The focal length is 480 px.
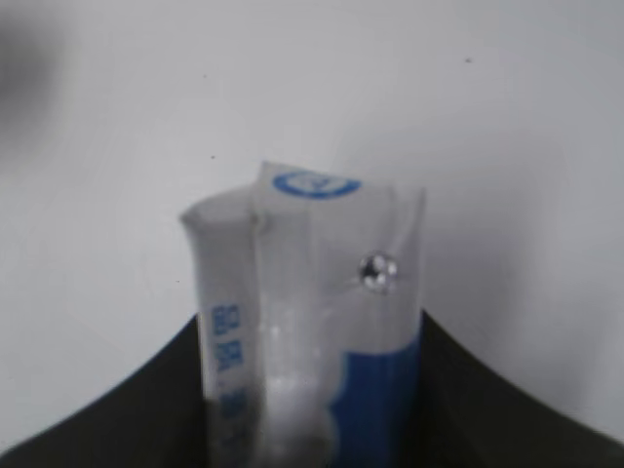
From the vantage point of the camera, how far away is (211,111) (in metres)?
0.22

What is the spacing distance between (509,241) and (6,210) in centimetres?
23.2

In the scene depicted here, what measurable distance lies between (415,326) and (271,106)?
150mm

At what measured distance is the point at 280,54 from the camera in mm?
218

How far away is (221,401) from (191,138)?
15.8cm

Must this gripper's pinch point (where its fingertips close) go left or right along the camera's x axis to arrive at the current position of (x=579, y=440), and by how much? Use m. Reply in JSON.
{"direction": "right", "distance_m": 0.033}

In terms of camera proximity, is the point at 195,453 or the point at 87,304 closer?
the point at 195,453

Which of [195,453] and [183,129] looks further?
[183,129]

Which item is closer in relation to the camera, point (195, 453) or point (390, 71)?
point (195, 453)

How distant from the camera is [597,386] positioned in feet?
0.77

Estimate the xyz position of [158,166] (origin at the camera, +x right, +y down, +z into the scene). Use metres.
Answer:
(-0.071, -0.023, 0.219)

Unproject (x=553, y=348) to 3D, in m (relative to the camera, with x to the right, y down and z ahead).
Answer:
(0.115, 0.064, 0.231)

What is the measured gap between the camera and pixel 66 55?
0.21 m

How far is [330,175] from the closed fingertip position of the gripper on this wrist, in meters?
0.11

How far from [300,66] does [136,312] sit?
0.14m

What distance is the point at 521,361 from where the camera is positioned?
0.760 ft

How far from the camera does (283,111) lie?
0.22 meters

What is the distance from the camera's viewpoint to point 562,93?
0.22m

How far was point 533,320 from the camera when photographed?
23.0 cm

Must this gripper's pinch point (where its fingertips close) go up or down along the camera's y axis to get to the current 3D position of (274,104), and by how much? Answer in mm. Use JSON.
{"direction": "up", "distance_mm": 77}

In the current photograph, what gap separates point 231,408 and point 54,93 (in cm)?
19.1

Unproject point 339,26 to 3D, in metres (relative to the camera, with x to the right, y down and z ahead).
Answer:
(0.011, -0.085, 0.215)

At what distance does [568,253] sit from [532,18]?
108mm

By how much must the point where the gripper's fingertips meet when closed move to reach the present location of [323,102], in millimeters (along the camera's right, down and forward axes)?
(5, -77, 98)

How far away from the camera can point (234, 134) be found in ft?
0.72
